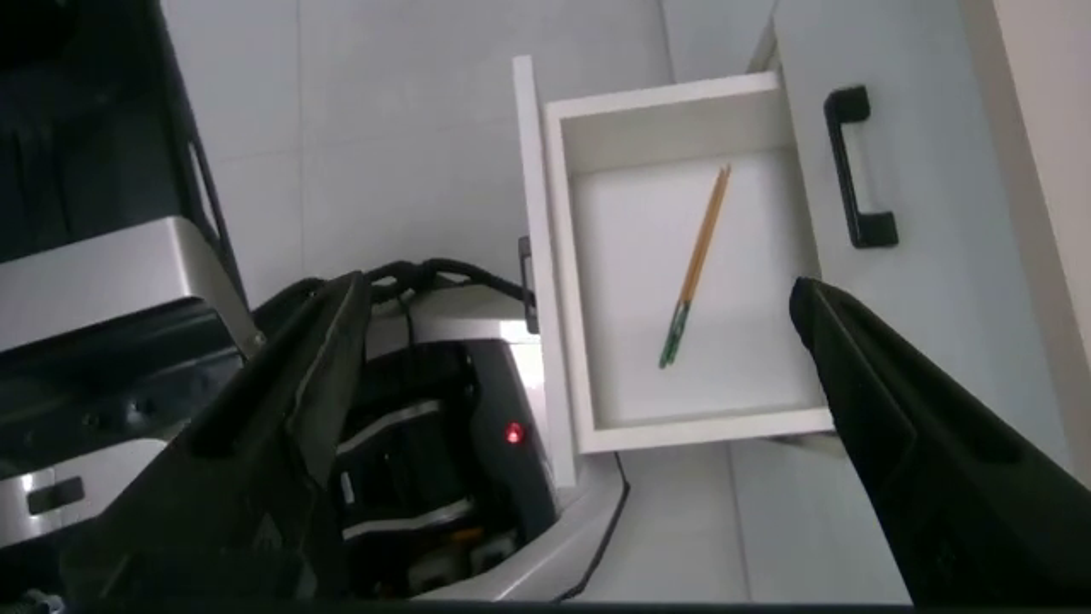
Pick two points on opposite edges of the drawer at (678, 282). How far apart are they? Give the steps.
Physical span ≈ 32.1 cm
Edge pixels: (659, 89), (694, 442)
Span in the image = √((694 - 659)² + (442 - 89)²) = 355 px
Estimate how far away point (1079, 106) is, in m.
0.22
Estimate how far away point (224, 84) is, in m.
1.23
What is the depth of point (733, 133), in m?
0.56
